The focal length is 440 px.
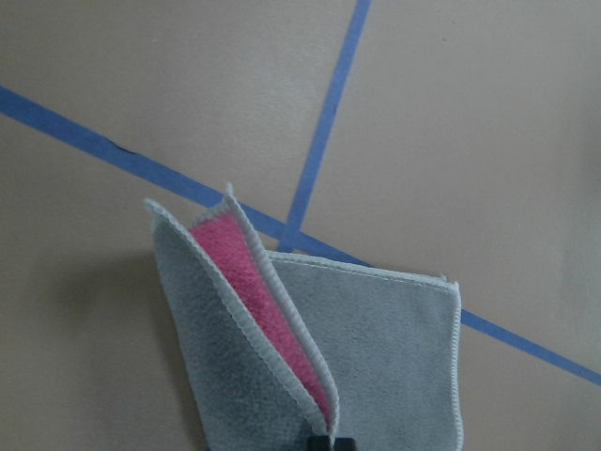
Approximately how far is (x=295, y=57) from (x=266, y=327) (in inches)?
6.24

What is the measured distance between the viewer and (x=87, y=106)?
0.194m

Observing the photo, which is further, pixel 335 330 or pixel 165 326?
pixel 335 330

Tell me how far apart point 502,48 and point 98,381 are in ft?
1.233

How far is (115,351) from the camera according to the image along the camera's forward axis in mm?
191

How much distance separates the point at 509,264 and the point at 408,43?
0.187 meters

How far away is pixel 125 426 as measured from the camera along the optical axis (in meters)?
0.191

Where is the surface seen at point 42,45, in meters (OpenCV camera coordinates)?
(-0.110, -0.078, 0.186)

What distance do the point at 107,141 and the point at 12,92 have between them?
0.131 ft

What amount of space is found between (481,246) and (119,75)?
27.0 cm

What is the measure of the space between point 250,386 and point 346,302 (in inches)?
3.62

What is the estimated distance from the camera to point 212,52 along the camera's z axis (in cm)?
22.7

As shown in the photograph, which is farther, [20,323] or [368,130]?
[368,130]

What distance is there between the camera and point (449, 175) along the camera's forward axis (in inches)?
12.48

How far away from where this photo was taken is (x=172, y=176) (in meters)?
0.210

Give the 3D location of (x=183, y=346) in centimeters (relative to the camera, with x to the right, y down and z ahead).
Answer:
(-5.2, 5.3, 19.4)

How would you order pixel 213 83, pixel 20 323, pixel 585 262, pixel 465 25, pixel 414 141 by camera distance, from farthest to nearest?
pixel 585 262 > pixel 465 25 > pixel 414 141 > pixel 213 83 > pixel 20 323

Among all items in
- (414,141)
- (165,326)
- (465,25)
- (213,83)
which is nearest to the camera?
(165,326)

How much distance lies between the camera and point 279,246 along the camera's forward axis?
23.8 centimetres

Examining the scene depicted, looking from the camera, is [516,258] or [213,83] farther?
[516,258]

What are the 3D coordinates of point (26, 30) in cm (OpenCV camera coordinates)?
(-11.6, -8.3, 18.3)

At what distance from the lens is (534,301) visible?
1.190ft

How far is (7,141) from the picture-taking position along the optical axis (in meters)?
0.177
